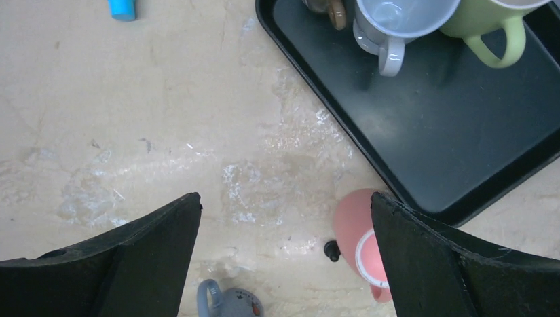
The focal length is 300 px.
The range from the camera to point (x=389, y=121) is 0.336 metres.
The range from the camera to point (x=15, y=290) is 0.050 metres.
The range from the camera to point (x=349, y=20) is 0.334 metres.
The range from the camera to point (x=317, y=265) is 0.356 metres.
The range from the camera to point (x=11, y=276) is 0.049 metres.
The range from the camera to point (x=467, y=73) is 0.323 metres.
